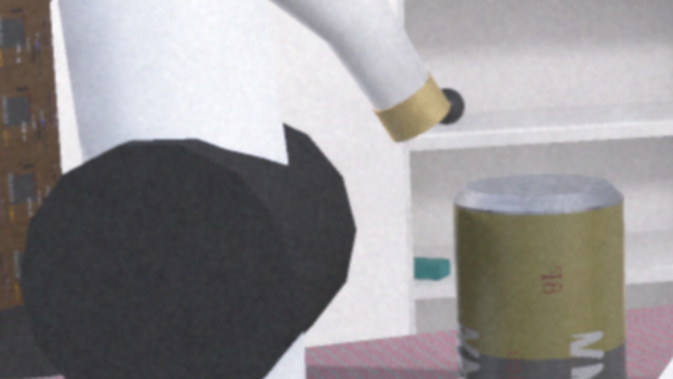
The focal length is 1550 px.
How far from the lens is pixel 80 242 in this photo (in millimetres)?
424

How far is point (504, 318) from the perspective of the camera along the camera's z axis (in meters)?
0.466

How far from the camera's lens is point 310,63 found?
1.378m

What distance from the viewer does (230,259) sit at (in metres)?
0.416

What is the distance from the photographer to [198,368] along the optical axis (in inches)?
16.63

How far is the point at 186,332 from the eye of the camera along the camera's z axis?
1.383ft

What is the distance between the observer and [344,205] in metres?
0.485

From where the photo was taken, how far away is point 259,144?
43.9 cm
